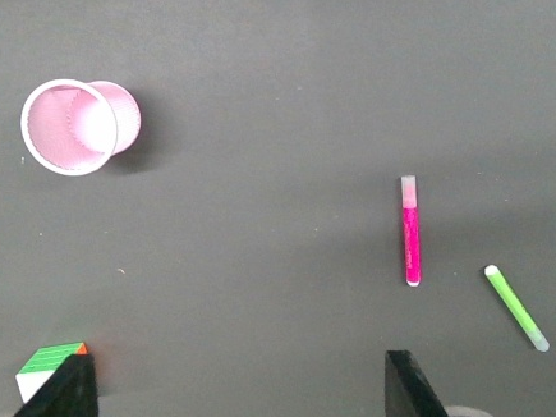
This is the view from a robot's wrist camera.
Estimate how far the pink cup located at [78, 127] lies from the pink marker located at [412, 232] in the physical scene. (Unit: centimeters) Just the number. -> 39.6
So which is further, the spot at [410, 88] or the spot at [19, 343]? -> spot at [19, 343]
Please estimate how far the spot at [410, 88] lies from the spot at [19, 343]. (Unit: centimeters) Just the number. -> 57.4
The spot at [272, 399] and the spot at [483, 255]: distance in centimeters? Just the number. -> 32.4
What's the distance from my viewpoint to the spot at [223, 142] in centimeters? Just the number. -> 56.0
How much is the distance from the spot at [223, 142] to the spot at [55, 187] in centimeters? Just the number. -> 20.5
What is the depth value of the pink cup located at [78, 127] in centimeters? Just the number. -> 54.5
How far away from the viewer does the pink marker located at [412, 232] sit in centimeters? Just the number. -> 57.6
